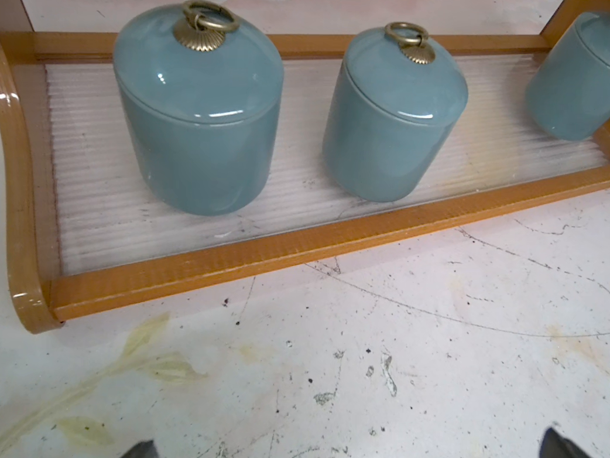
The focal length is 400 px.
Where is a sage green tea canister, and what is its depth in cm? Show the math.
Location: (198, 66)
Edge pixels: (127, 126), (281, 88)
Size in the image = √((281 − 127)² + (126 − 88)²) = 159 px
True size ≈ 7.3 cm
Distance from the camera = focal length × true size / size in the image = 400 × 7.3 / 159 = 18.4 cm
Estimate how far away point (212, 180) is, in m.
0.20
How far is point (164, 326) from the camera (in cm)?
21.4
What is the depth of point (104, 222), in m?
0.23
